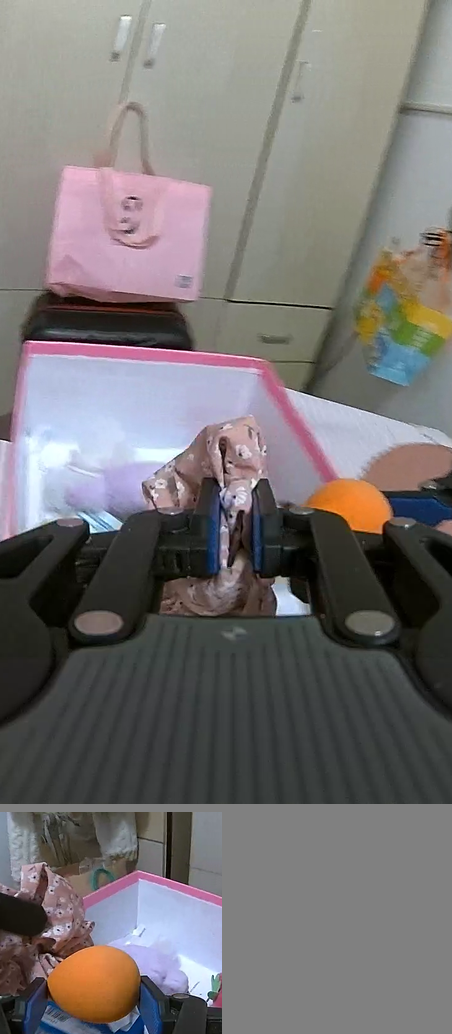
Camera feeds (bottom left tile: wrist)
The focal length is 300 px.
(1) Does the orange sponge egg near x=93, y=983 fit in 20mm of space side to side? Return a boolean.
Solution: False
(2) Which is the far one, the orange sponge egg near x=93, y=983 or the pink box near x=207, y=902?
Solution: pink box
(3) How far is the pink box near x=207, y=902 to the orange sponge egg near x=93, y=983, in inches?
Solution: 10.3
